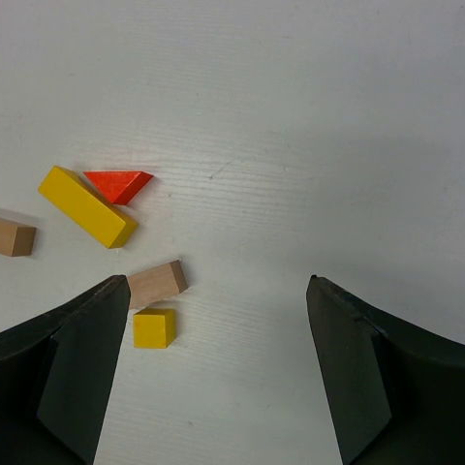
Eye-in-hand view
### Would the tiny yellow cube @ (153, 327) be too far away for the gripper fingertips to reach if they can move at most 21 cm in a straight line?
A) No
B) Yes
A

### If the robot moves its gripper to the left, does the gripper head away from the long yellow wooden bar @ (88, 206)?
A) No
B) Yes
A

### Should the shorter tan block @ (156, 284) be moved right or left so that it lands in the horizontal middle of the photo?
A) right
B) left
A

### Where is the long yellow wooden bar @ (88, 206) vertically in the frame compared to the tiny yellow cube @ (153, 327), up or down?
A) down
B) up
B

